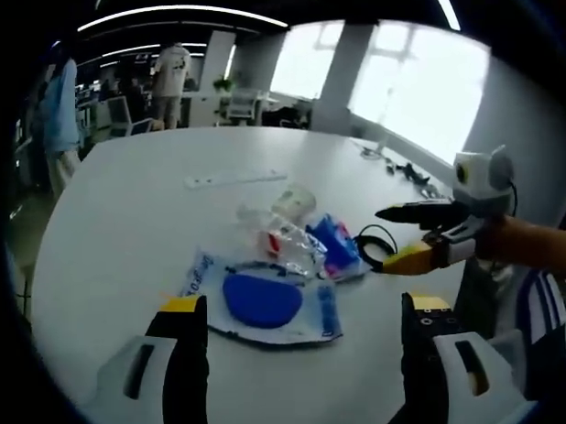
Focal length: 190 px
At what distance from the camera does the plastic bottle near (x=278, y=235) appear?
0.296 m from the camera.
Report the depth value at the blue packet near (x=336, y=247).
The depth is 0.325 m.
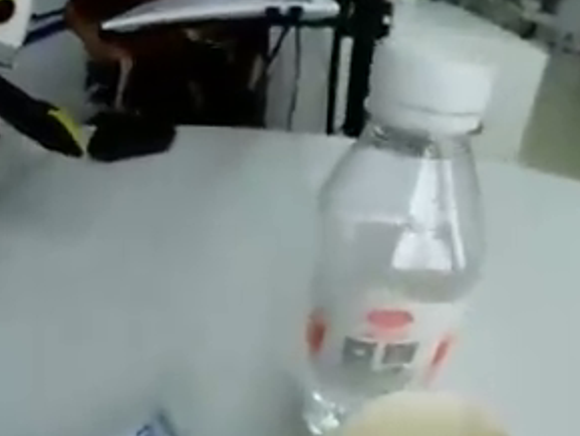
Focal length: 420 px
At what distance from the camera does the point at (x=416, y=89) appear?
0.098 m from the camera.
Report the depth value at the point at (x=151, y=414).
The depth is 0.198 m.
